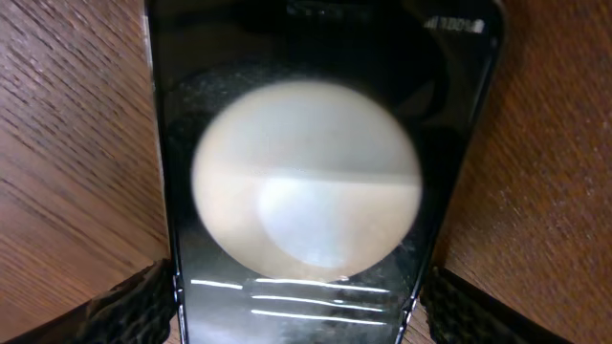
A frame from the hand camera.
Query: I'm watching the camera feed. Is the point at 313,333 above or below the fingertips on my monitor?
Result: below
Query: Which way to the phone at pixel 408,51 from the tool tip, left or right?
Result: right
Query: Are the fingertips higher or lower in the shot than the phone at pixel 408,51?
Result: lower
